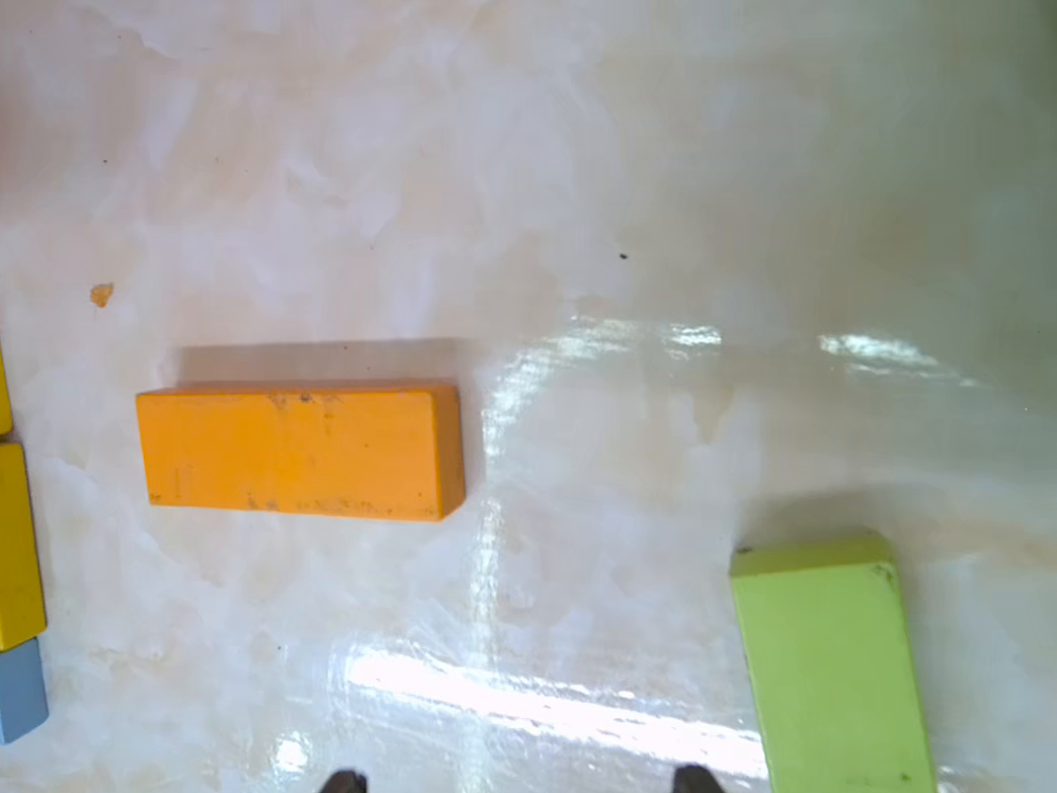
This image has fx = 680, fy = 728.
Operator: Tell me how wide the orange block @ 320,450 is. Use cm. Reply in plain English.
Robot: I'd say 2.9 centimeters.
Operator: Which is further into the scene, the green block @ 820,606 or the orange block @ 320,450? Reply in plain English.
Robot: The orange block.
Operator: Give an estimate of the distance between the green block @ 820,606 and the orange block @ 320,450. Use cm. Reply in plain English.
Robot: Best guess: 11.3 centimeters.
